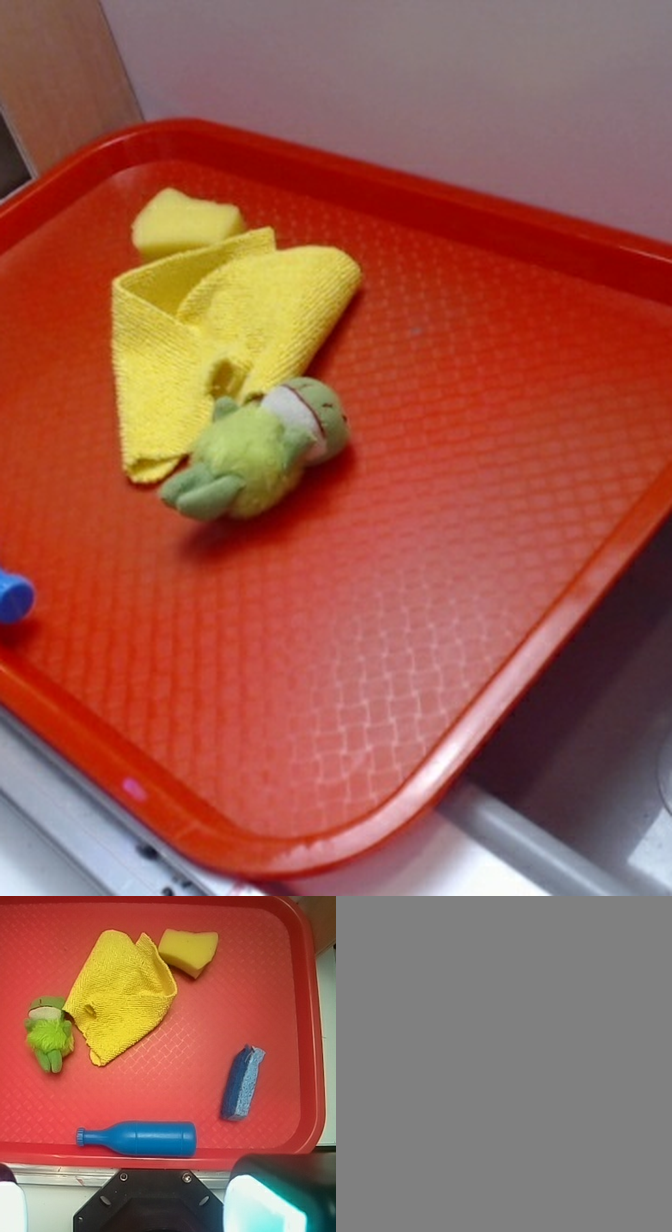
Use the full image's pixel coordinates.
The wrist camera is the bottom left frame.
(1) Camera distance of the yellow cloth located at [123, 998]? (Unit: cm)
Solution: 29.5
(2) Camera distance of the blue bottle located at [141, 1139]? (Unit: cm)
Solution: 25.9
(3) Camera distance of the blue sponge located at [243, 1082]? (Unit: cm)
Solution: 28.1
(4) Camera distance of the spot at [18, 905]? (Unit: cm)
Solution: 31.2
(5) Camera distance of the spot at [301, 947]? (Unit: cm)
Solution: 33.7
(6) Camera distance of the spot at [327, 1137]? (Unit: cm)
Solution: 31.6
